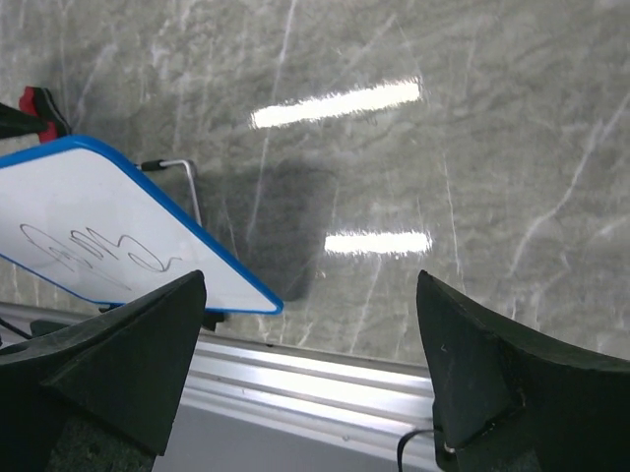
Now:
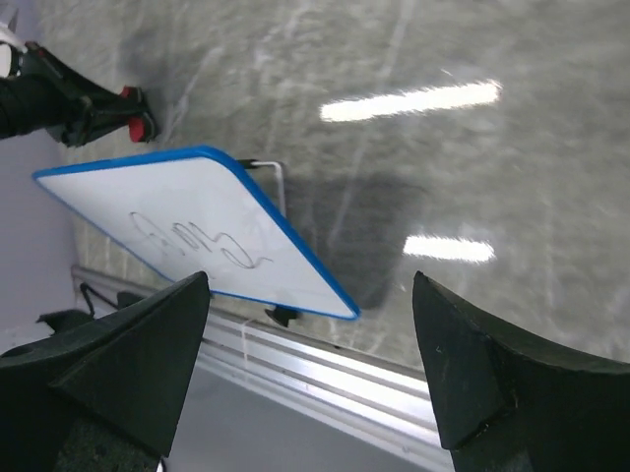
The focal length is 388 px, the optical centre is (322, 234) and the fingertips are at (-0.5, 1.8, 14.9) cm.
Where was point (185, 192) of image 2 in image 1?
[73, 192]
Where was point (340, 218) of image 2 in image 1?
[254, 211]
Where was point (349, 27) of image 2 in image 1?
[242, 14]
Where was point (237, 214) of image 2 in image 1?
[136, 213]
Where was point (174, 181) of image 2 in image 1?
[57, 180]
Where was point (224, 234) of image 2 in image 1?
[126, 236]
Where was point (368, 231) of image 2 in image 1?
[283, 221]
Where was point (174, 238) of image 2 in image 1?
[75, 249]
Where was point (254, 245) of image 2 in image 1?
[160, 245]
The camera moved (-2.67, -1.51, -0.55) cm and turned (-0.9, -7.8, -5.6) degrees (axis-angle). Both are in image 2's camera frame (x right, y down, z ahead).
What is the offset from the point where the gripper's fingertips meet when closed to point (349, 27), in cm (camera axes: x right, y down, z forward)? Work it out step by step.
Same point in image 1: (242, 14)
Lens distortion: small
Without the rotation = (242, 14) rotated by (0.9, 7.8, 5.6) degrees = (317, 5)
Disparity in x = 317 - 349 = -32 px
Pixels from centre = 317 - 322 = -5 px
Depth = (focal length * move right - pixels from centre * move ahead) / disparity = (388 * (-2.67) - (-5) * (-0.55)) / (-32) = (-1035.96 - 2.75) / (-32) = -1038.71 / (-32) = 32.5 cm
Right of the camera: about 2.3 cm
Down from the camera: about -17.5 cm
From the fingertips = (right, down, depth) - fingertips = (2.3, -17.5, 32.5) - (-0.5, 1.8, 14.9) = (2.8, -19.3, 17.6) cm
If I closed now, would that point be between the fingertips? no
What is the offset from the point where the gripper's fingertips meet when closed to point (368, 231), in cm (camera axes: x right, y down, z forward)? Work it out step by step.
Same point in image 1: (283, 221)
Lens distortion: small
Without the rotation = (283, 221) rotated by (0.9, 7.8, 5.6) degrees = (338, 214)
Disparity in x = 338 - 368 = -30 px
Pixels from centre = 338 - 322 = 16 px
Depth = (focal length * move right - pixels from centre * move ahead) / disparity = (388 * (-2.67) - 16 * (-0.55)) / (-30) = (-1035.96 - (-8.8)) / (-30) = -1027.16 / (-30) = 34.2 cm
Right of the camera = (x - centre x) * depth / focal length = (368 - 322) * 34.2 / 388 = 4.1 cm
Down from the camera = (y - centre y) * depth / focal length = (231 - 234) * 34.2 / 388 = -0.3 cm
From the fingertips = (right, down, depth) - fingertips = (4.1, -0.3, 34.2) - (-0.5, 1.8, 14.9) = (4.6, -2.1, 19.3) cm
If I closed now, would that point be between the fingertips? no
